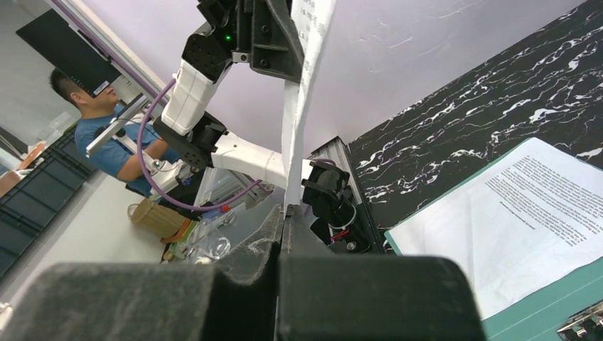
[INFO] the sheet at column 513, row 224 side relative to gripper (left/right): right
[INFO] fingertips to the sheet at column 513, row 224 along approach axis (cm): 14.6
